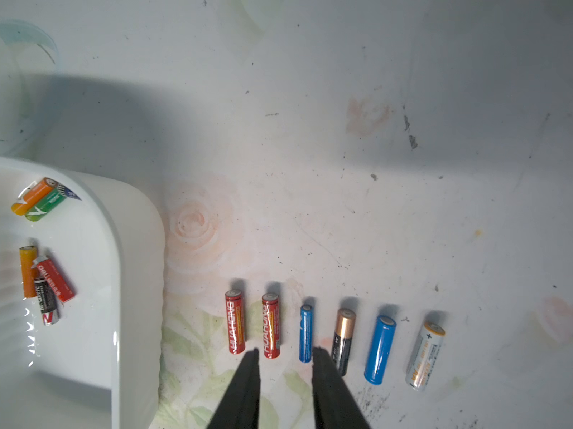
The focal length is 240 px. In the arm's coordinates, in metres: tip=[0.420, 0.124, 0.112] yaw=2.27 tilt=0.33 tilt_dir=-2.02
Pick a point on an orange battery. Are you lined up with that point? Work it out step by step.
Orange battery: pixel (27, 252)
Going straight down, the gripper lands at: (296, 267)
Gap right in the image ≈ -0.235 m
Gap up in the image ≈ 0.004 m
Image right, in the arm's axes = (cos(yaw), sin(yaw)) = (cos(2.27), sin(2.27)) = (-0.644, 0.765)
Image up, in the arm's axes = (-sin(yaw), cos(yaw)) = (-0.765, -0.644)
Move = gap right × image right + gap up × image up = -0.235 × (-0.644, 0.765) + 0.004 × (-0.765, -0.644) = (0.148, -0.182) m
Goal = tip + move = (0.420, 0.124) + (0.148, -0.182) = (0.568, -0.058) m
Length of the move = √(0.148² + (-0.182)²) = 0.235 m
Lined up (within 0.02 m)? 0.235 ≥ 0.02, so no
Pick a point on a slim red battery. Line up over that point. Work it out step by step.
Slim red battery: pixel (46, 267)
Going straight down, the gripper lands at: (296, 267)
Gap right in the image ≈ -0.218 m
Gap up in the image ≈ -0.007 m
Image right, in the arm's axes = (cos(yaw), sin(yaw)) = (cos(2.27), sin(2.27)) = (-0.644, 0.765)
Image up, in the arm's axes = (-sin(yaw), cos(yaw)) = (-0.765, -0.644)
Move = gap right × image right + gap up × image up = -0.218 × (-0.644, 0.765) + (-0.007) × (-0.765, -0.644) = (0.146, -0.162) m
Goal = tip + move = (0.420, 0.124) + (0.146, -0.162) = (0.566, -0.038) m
Length of the move = √(0.146² + (-0.162)²) = 0.218 m
Lined up already (within 0.02 m)? 0.218 ≥ 0.02, so no
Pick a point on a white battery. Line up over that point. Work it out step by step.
White battery: pixel (430, 340)
Going straight down, the gripper lands at: (296, 267)
Gap right in the image ≈ 0.099 m
Gap up in the image ≈ -0.042 m
Image right, in the arm's axes = (cos(yaw), sin(yaw)) = (cos(2.27), sin(2.27)) = (-0.644, 0.765)
Image up, in the arm's axes = (-sin(yaw), cos(yaw)) = (-0.765, -0.644)
Move = gap right × image right + gap up × image up = 0.099 × (-0.644, 0.765) + (-0.042) × (-0.765, -0.644) = (-0.032, 0.103) m
Goal = tip + move = (0.420, 0.124) + (-0.032, 0.103) = (0.388, 0.227) m
Length of the move = √((-0.032)² + 0.103²) = 0.108 m
Lined up already (within 0.02 m)? 0.108 ≥ 0.02, so no
